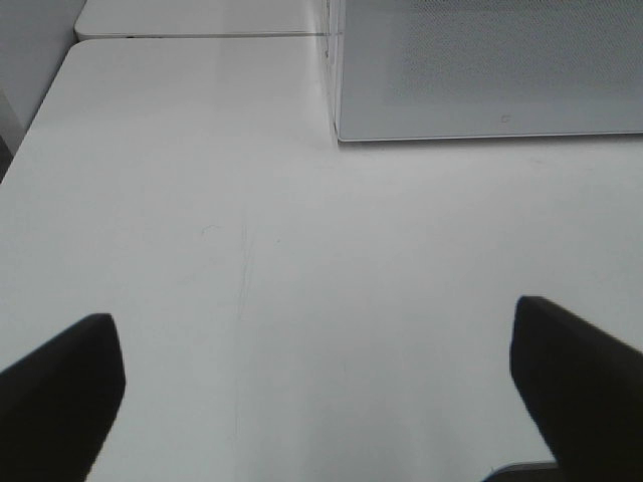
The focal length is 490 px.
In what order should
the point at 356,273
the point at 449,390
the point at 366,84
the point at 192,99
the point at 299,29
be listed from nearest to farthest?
1. the point at 449,390
2. the point at 356,273
3. the point at 366,84
4. the point at 192,99
5. the point at 299,29

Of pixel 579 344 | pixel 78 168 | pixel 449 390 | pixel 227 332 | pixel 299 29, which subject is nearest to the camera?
pixel 579 344

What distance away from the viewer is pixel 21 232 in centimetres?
46.7

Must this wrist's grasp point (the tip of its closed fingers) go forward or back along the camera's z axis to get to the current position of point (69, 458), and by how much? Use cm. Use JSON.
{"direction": "back", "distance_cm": 2.3}

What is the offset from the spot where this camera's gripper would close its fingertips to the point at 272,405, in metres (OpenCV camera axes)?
(-0.034, 0.103, 0.239)

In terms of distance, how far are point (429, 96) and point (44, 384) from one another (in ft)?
1.490

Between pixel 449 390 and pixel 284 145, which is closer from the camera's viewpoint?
pixel 449 390

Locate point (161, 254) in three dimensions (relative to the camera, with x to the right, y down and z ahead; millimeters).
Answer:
(-143, 32, 448)

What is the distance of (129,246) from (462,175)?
33.3cm

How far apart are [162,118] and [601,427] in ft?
1.836

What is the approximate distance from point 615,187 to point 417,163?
194 mm

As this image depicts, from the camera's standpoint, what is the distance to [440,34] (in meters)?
0.440

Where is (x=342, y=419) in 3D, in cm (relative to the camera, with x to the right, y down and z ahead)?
(1.6, 14.2, 35.3)

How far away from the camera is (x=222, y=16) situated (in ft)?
2.382

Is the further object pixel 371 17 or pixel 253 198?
pixel 253 198

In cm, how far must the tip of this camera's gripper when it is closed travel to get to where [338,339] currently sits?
28.0

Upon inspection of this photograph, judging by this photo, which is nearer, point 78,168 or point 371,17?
point 371,17

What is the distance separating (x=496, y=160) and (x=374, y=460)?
1.079 feet

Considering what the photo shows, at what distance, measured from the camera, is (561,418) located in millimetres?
102

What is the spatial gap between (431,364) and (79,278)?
30.3 centimetres

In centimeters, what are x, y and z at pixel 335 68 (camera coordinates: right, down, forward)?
(1.5, -14.6, 48.3)

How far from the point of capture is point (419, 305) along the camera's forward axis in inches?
16.27

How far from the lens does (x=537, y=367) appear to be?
4.35 inches

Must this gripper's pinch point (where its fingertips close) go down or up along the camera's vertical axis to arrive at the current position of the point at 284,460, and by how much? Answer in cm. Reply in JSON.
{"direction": "down", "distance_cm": 13.1}

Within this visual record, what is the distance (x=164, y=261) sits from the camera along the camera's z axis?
0.444 metres

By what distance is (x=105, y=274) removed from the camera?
435 mm

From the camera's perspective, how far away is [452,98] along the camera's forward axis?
490 millimetres
